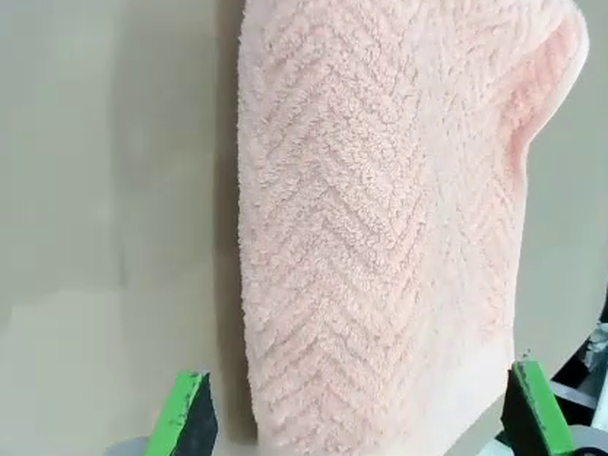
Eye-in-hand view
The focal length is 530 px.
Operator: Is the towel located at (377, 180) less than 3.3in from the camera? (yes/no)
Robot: No
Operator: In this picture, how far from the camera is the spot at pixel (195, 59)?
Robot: Seen from the camera, the spot at pixel (195, 59) lies at a depth of 7.6in.
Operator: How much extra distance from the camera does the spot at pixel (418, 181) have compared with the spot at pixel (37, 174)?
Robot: From the camera, the spot at pixel (418, 181) is more distant than the spot at pixel (37, 174) by 1.1in.
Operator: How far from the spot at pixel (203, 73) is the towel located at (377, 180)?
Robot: The distance separating the towel located at (377, 180) and the spot at pixel (203, 73) is roughly 3.1in.
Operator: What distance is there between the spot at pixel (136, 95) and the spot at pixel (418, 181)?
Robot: The Euclidean distance from the spot at pixel (136, 95) to the spot at pixel (418, 181) measures 4.2in.
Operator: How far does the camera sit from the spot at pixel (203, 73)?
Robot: The picture puts the spot at pixel (203, 73) at a depth of 7.7in.
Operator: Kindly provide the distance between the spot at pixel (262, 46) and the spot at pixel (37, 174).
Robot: distance from the spot at pixel (262, 46) to the spot at pixel (37, 174) is roughly 3.4in
